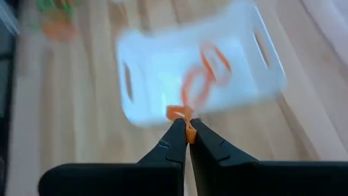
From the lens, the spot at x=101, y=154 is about 29.5 centimeters away.
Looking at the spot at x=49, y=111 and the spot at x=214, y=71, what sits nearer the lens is the spot at x=214, y=71.
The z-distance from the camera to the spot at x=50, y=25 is 40.4 centimeters.
